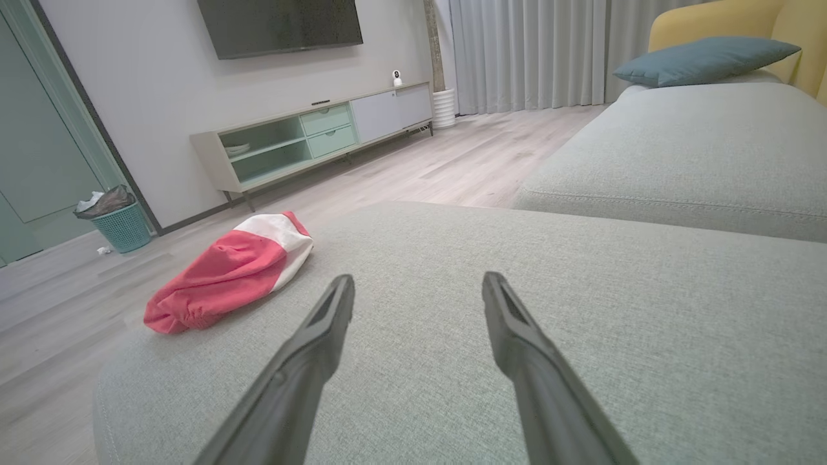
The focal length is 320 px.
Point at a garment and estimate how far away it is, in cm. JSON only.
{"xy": [232, 271], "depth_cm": 33.4}
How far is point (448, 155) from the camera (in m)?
2.321
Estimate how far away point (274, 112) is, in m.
2.303
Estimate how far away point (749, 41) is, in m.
1.126
